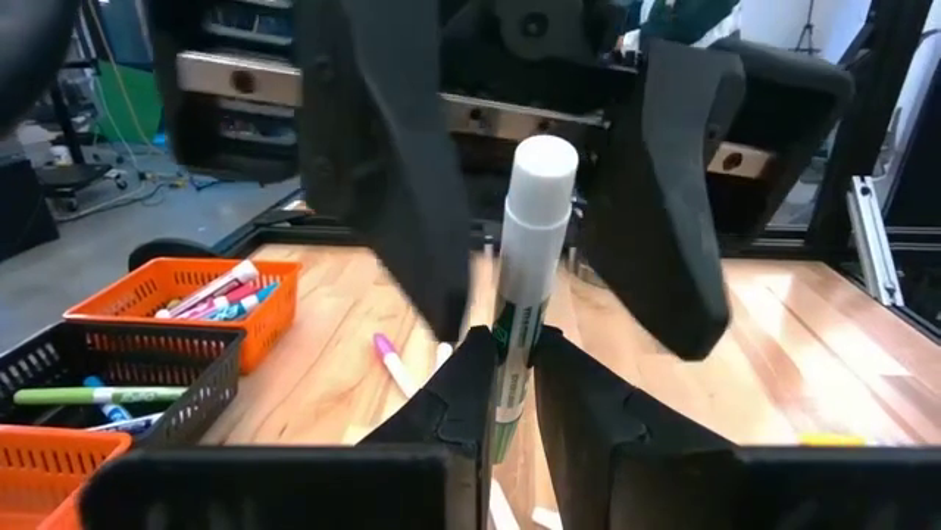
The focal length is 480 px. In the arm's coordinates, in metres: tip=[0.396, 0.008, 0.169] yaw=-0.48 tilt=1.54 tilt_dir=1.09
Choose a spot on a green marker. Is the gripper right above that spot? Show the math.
Green marker: at (528, 265)
Spot straight below the gripper: (517, 359)
Gap right in the picture ≈ 0.001 m
Gap up in the picture ≈ -0.013 m, after correcting for the viewing angle (in raw pixels, the point is above the landing spot)
Picture right, in the arm's axes = (cos(yaw), sin(yaw)) = (cos(-0.48), sin(-0.48)) = (0.887, -0.462)
Picture up, in the arm's axes = (-sin(yaw), cos(yaw)) = (0.462, 0.887)
Move = gap right × picture right + gap up × picture up = 0.001 × (0.887, -0.462) + (-0.013) × (0.462, 0.887) = (-0.005, -0.012) m
Target = tip + move = (0.396, 0.008) + (-0.005, -0.012) = (0.391, -0.004) m
Length of the move = √((-0.005)² + (-0.012)²) = 0.013 m
Lined up (within 0.02 m)? 0.013 < 0.02, so yes
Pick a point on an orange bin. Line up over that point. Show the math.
Orange bin: at (199, 301)
Spot straight below the gripper: (517, 359)
Gap right in the picture ≈ -0.262 m
Gap up in the picture ≈ 0.285 m
Picture right, in the arm's axes = (cos(yaw), sin(yaw)) = (cos(-0.48), sin(-0.48)) = (0.887, -0.462)
Picture up, in the arm's axes = (-sin(yaw), cos(yaw)) = (0.462, 0.887)
Move = gap right × picture right + gap up × picture up = -0.262 × (0.887, -0.462) + 0.285 × (0.462, 0.887) = (-0.101, 0.374) m
Target = tip + move = (0.396, 0.008) + (-0.101, 0.374) = (0.295, 0.382) m
Length of the move = √((-0.101)² + 0.374²) = 0.387 m
Lined up before the move (within 0.02 m)? 0.387 ≥ 0.02, so no
